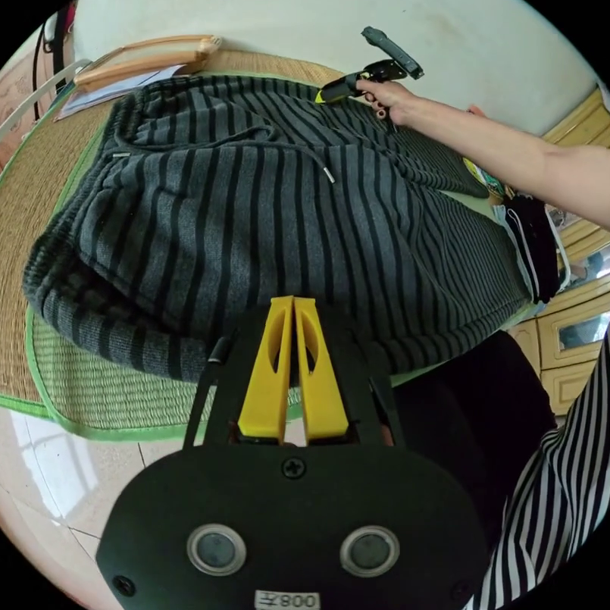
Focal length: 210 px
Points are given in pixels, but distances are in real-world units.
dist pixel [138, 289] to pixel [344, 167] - 30.7 cm
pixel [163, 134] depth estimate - 18.9 cm
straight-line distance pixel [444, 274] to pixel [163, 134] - 47.2 cm
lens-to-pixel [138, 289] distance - 14.8 cm
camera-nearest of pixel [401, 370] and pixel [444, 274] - pixel [401, 370]
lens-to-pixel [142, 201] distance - 16.9 cm
